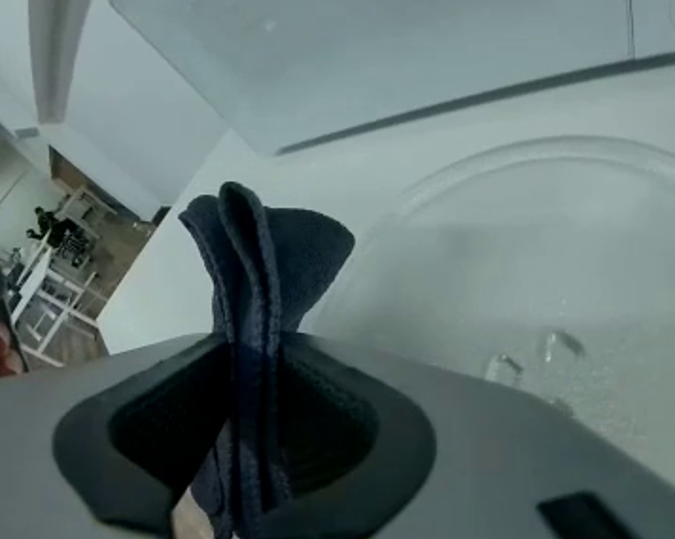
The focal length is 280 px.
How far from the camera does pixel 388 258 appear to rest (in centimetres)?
18.4

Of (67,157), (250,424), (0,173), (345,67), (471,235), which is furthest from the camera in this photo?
(0,173)

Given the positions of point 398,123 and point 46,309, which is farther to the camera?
point 46,309

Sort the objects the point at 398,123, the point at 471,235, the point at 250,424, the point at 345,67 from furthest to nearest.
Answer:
the point at 398,123, the point at 345,67, the point at 471,235, the point at 250,424

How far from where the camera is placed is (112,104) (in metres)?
1.046

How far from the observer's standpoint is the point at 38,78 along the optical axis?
2.533 ft

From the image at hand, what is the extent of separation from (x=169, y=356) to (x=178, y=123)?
52.94 inches

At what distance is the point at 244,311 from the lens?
98mm

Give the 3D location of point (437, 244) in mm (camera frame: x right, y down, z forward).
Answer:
(59, -13, 171)

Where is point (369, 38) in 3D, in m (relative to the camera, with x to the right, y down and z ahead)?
(0.032, -0.155, 0.161)

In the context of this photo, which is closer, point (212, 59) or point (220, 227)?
point (220, 227)

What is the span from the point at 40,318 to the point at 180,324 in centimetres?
188.4

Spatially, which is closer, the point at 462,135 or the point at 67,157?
the point at 462,135

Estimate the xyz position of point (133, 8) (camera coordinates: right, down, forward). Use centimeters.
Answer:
(-17.2, -22.9, 14.0)

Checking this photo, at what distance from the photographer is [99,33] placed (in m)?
0.588

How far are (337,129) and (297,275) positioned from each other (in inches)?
7.43

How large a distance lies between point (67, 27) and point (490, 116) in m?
1.565

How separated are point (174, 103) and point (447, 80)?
3.801 ft

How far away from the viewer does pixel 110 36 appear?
0.603 meters

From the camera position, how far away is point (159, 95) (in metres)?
0.877

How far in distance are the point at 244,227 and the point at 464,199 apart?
138mm

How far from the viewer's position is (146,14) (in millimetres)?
147

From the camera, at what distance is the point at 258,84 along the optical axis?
214 millimetres
